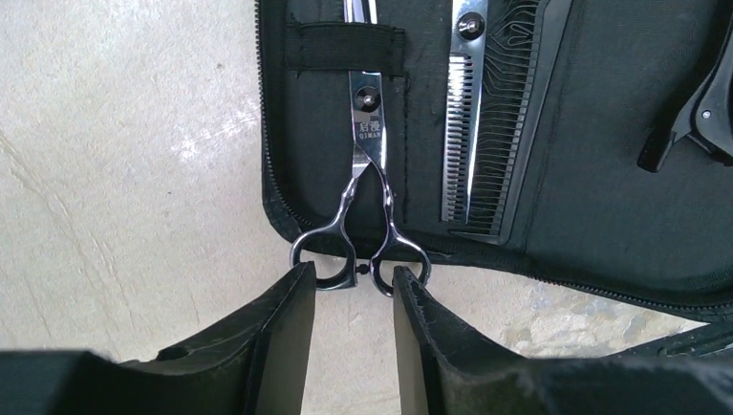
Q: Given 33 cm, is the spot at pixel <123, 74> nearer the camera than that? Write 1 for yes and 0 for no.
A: 1
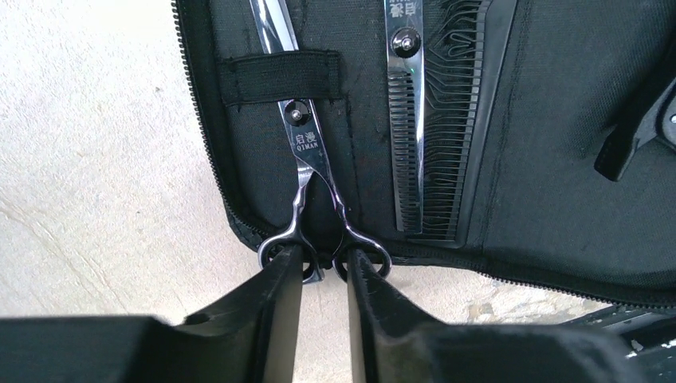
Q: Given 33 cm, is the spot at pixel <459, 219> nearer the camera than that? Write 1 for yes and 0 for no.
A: 1
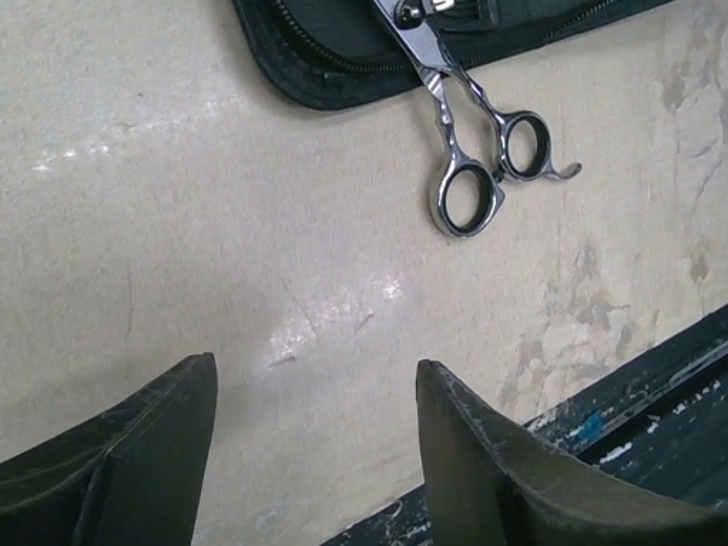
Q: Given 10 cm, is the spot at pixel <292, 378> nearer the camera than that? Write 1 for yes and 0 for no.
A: 0
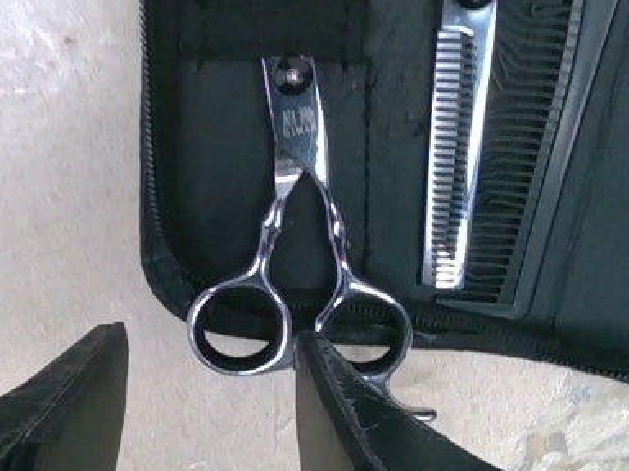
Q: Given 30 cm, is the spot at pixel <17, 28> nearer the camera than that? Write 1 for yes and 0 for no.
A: 1
